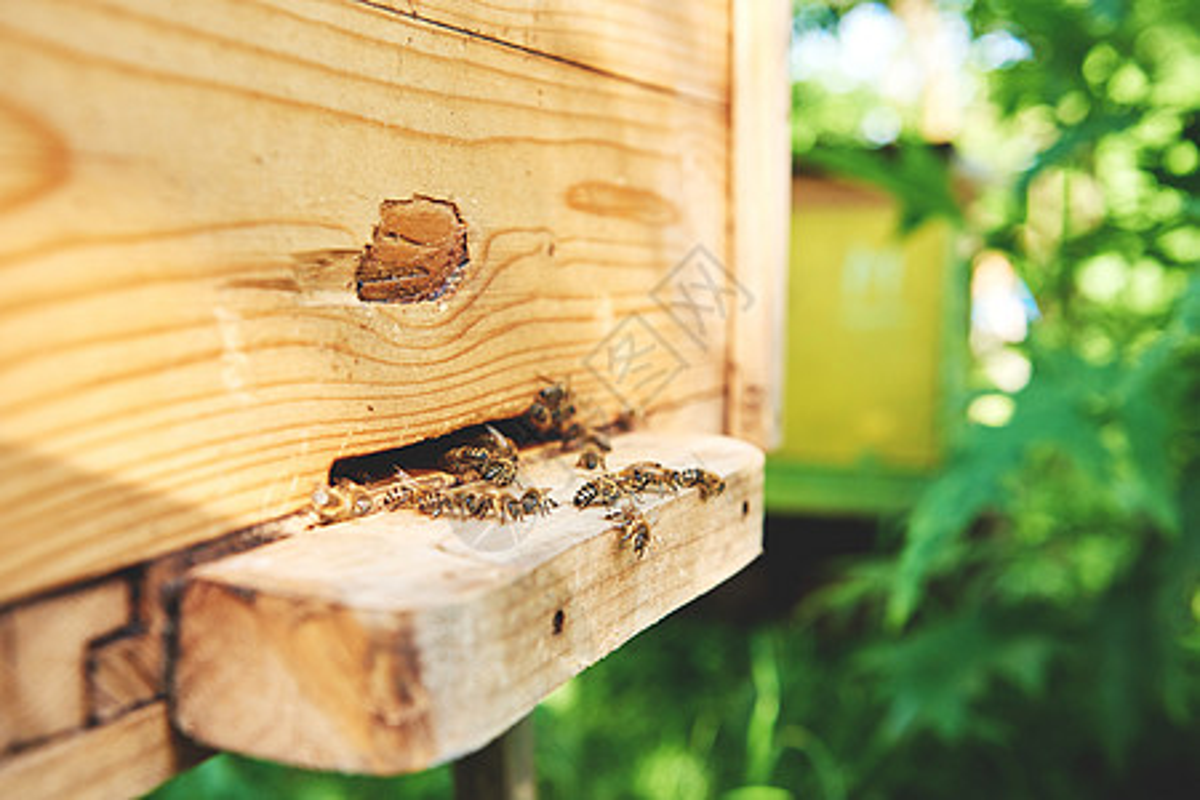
Question: Estimate the knot in wood at 414,252's real width, not how big it looks in the image. Use metres.
Answer: 0.026 m

